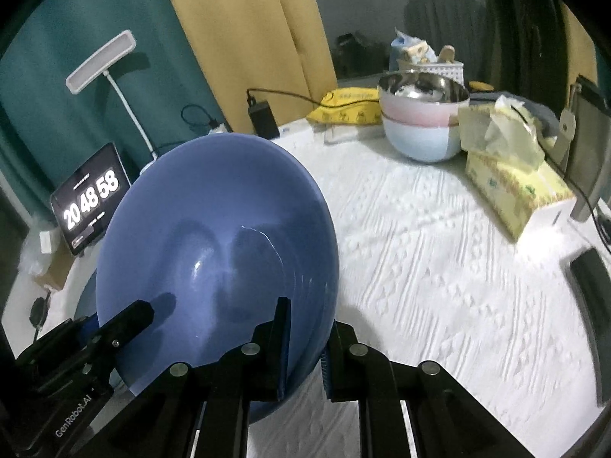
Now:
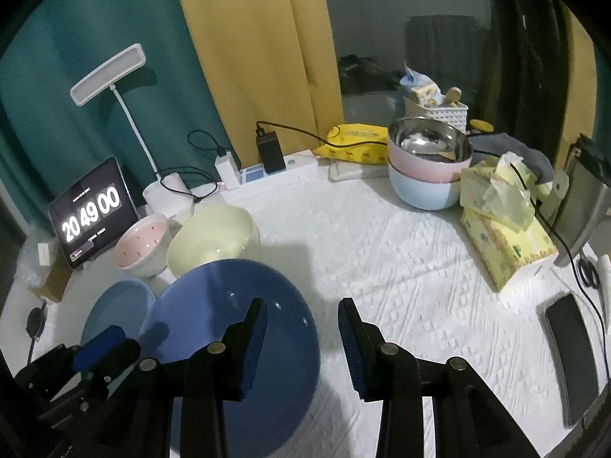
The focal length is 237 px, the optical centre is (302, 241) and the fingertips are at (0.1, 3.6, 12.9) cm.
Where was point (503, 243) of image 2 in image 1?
[514, 184]
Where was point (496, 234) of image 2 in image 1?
[505, 175]
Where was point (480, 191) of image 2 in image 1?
[481, 130]
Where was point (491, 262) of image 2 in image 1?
[504, 210]
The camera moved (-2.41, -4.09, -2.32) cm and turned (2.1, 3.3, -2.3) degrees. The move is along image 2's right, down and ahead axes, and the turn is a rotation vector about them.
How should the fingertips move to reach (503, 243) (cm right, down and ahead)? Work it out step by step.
In image 1: (514, 184)
Lens distortion: too large to triangulate
Depth by eye: about 18.1 cm
Right of the camera: about 21.0 cm
Down from the camera: about 0.1 cm
From the fingertips = (right, down, depth) - fingertips = (21.0, 0.1, 18.1) - (0.1, 3.6, 12.9) = (20.9, -3.5, 5.2) cm
If I closed now, would that point be between the fingertips? no
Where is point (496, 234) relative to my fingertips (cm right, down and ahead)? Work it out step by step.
In image 1: (505, 175)
Lens distortion: too large to triangulate
Depth by eye: about 19.2 cm
Right of the camera: about 21.0 cm
Down from the camera: about -0.8 cm
From the fingertips = (right, down, depth) - fingertips = (21.0, -0.8, 19.2) - (0.1, 3.6, 12.9) = (20.9, -4.4, 6.3) cm
If I closed now, would that point be between the fingertips? no
